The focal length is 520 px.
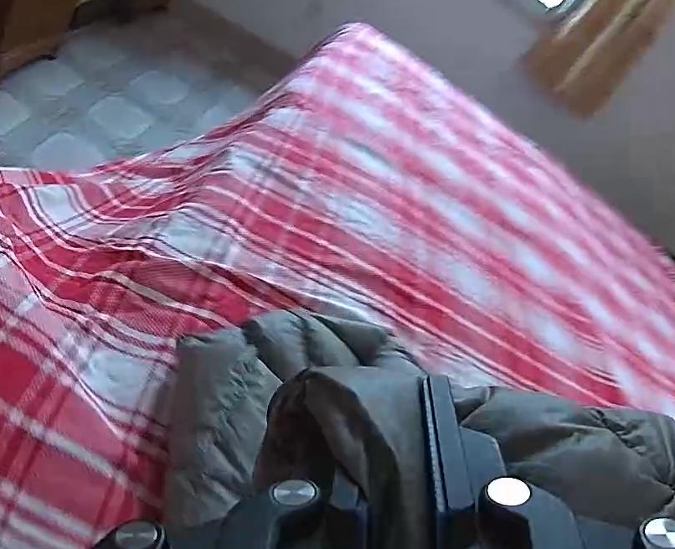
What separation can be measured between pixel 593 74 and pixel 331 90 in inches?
63.60

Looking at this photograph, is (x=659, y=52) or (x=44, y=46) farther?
(x=659, y=52)

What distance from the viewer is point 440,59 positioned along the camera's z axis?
207.5 cm

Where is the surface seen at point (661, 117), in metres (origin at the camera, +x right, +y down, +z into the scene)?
(1.501, -0.734, 1.987)

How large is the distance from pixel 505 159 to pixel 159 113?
1.100m

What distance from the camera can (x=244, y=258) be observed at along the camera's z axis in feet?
1.400

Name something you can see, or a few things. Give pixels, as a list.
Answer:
- grey padded jacket [640,444]

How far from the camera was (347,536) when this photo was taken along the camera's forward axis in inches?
3.06

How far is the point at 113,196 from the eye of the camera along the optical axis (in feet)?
1.583

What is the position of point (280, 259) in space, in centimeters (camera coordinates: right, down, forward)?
(-5.0, -1.3, 45.2)

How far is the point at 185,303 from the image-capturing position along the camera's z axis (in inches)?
14.16

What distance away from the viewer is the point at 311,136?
659 millimetres

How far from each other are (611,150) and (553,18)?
68.5cm

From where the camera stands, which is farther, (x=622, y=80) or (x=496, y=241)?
(x=622, y=80)

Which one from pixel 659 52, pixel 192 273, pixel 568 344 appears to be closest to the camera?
pixel 192 273

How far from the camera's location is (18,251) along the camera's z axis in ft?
1.019

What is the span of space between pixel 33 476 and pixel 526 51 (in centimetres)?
227.9

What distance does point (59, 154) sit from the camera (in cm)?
120.0
